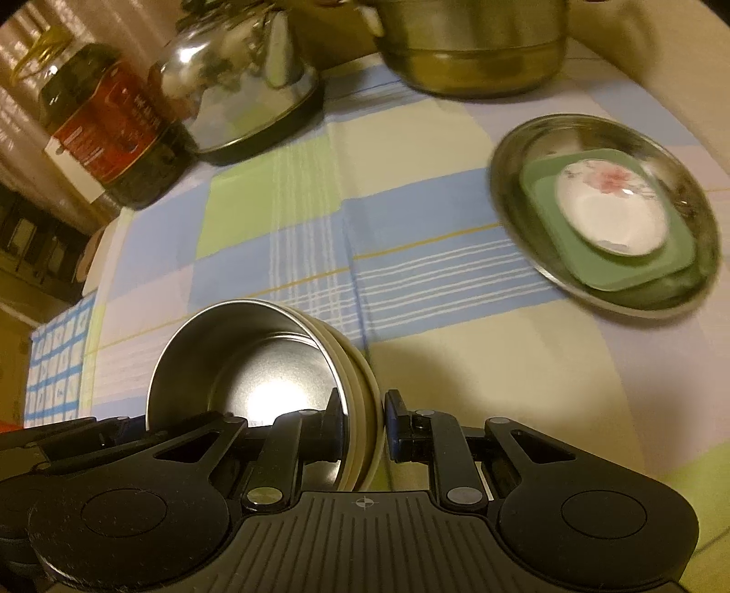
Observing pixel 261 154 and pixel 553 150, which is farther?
pixel 261 154

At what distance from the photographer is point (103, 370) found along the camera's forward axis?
1.079 ft

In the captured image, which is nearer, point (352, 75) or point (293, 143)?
point (293, 143)

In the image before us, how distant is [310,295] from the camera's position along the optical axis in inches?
11.25

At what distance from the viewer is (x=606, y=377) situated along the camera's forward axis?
18.6cm

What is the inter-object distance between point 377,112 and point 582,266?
0.982ft

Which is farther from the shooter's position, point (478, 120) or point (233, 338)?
point (478, 120)

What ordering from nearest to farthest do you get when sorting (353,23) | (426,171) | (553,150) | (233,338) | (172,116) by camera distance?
(233,338)
(553,150)
(426,171)
(172,116)
(353,23)

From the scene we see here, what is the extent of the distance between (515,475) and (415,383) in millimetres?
165

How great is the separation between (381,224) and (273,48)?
229 mm

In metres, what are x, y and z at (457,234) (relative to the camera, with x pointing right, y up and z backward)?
(0.077, 0.066, -0.265)

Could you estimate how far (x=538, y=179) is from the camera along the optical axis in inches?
9.79

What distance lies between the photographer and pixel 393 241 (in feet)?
0.922

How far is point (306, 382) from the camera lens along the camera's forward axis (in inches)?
6.36

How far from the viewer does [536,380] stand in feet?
0.663

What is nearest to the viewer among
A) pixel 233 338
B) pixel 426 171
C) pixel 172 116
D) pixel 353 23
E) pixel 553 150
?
pixel 233 338

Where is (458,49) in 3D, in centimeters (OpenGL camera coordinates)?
(9.9, 28.0, -26.7)

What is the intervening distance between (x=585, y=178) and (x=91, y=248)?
2.203m

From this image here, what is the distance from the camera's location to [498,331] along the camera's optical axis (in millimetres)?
224

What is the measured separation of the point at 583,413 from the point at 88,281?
1.499 meters

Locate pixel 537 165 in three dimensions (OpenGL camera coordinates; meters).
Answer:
(0.150, 0.130, -0.247)

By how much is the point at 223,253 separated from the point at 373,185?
17.2 cm

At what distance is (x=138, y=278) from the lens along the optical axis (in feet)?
1.228
